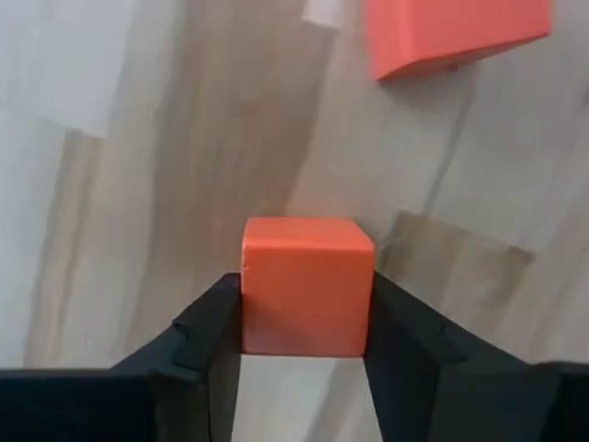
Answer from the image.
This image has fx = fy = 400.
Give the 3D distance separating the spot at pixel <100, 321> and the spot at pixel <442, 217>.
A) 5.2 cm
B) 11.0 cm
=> B
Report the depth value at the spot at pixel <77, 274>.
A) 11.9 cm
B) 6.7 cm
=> A
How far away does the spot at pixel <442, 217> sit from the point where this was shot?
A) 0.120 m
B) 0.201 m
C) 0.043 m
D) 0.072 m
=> A
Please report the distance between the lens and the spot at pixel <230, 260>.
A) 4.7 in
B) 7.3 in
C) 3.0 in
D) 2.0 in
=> A
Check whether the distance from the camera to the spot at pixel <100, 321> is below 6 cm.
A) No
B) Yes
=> A
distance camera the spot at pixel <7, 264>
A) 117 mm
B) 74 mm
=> A
